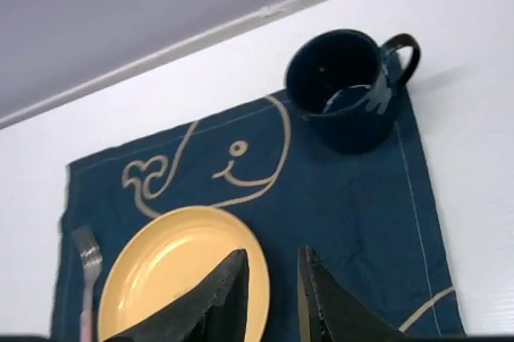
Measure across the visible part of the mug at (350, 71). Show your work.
Real span ≈ 9.8 cm
Endpoints: (323, 139), (365, 34)
Span in the image = √((365 − 323)² + (139 − 34)²) = 113 px
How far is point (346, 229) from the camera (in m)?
0.416
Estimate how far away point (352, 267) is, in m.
0.401
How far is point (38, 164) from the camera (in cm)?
64.8
